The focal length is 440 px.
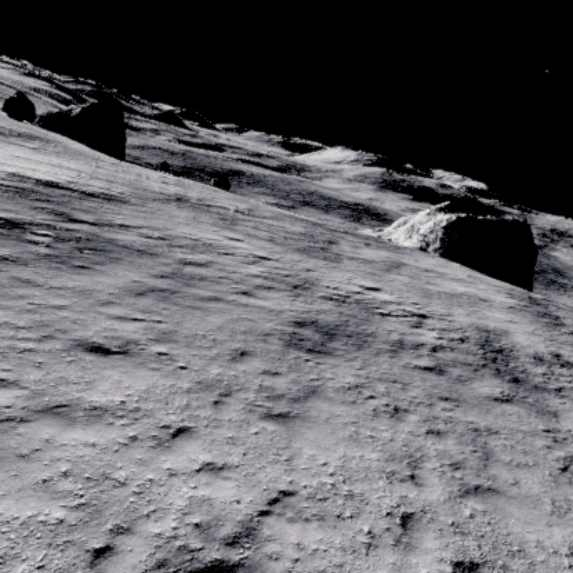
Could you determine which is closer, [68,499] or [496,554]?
[68,499]

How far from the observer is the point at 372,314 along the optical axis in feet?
60.6

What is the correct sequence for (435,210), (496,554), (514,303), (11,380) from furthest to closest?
(435,210) > (514,303) > (11,380) > (496,554)

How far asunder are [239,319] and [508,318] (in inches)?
677

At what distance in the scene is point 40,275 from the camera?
12.5 metres

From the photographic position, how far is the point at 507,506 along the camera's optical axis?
833 cm

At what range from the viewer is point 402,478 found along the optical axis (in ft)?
26.9

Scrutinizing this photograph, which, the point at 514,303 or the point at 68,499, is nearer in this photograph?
the point at 68,499

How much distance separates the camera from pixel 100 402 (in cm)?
773

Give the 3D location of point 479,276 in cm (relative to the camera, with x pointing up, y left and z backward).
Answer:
(55, -1514, -3621)

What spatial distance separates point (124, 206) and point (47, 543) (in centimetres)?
2195

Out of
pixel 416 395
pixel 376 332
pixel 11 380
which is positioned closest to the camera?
pixel 11 380

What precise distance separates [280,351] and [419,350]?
6022 mm

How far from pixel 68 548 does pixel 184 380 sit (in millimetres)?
4661

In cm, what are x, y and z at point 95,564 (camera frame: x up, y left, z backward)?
(-327, 224, -474)

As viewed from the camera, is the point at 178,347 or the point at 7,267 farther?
the point at 7,267

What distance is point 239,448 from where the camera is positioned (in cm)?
764

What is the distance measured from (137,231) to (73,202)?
4.49 metres

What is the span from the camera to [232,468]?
23.1ft

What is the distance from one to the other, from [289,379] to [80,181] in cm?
2288

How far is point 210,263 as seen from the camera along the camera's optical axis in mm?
18822

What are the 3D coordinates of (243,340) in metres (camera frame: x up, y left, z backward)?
(-1.56, 1.22, -12.33)

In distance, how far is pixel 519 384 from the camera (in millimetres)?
15379
